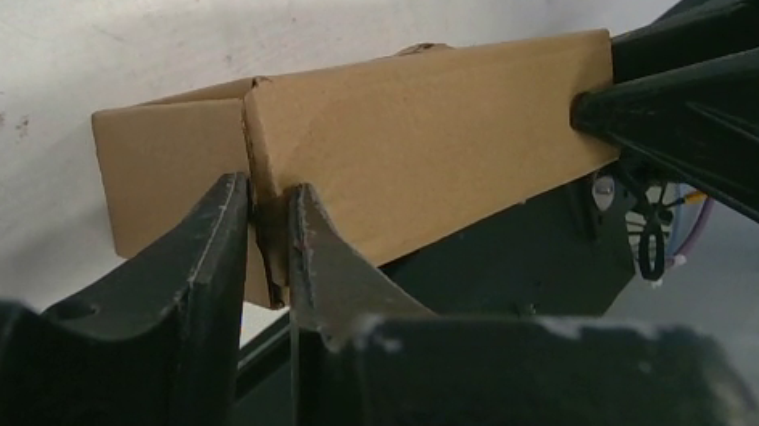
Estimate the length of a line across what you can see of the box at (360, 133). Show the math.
Real size ≈ 5.4 cm
Opposite edges: (347, 65), (385, 262)
Size in pixels = √((385 − 347)² + (262 − 65)²) = 201 px
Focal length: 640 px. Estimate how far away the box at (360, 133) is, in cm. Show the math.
Distance from the camera = focal length × real size ÷ size in pixels = 640 × 5.4 ÷ 201 = 17.2 cm
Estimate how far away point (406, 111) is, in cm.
17.5
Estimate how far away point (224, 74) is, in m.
0.25
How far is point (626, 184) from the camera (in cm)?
42.1
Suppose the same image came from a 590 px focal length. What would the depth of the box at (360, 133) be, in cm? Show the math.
Distance from the camera = focal length × real size ÷ size in pixels = 590 × 5.4 ÷ 201 = 15.9 cm
